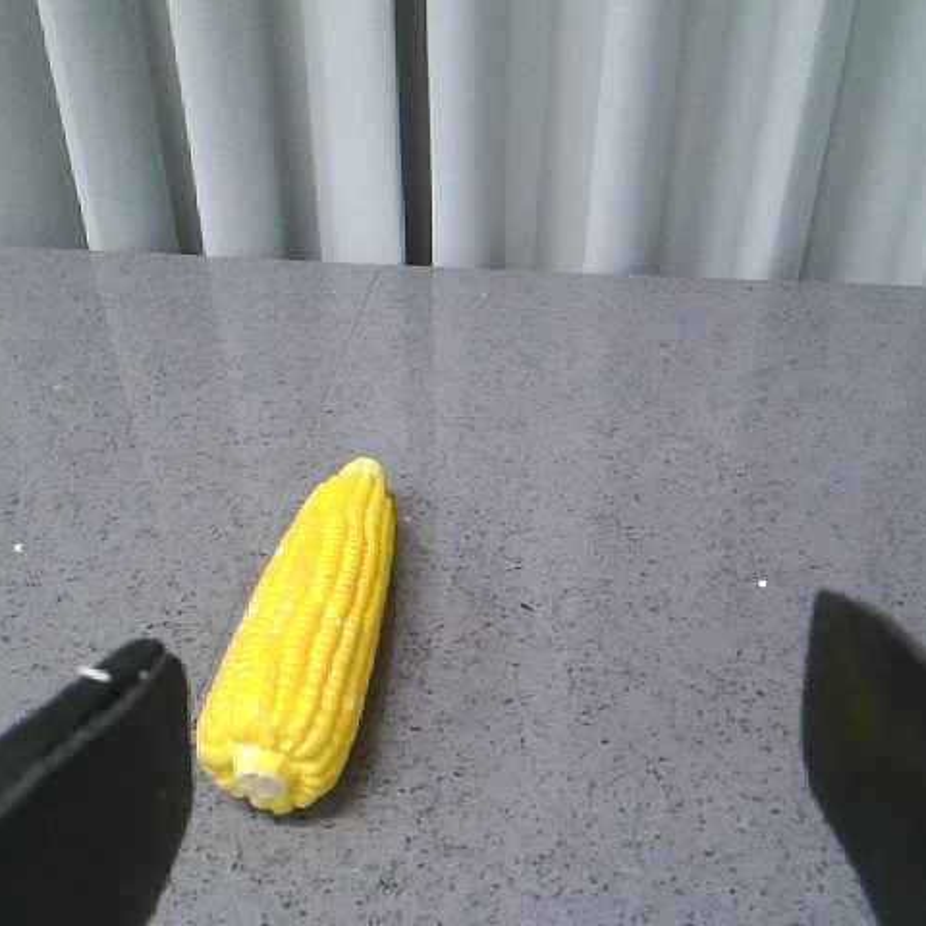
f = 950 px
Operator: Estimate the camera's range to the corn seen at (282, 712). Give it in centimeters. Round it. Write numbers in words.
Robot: thirty centimetres
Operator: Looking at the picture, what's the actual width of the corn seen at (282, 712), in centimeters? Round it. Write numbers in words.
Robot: five centimetres
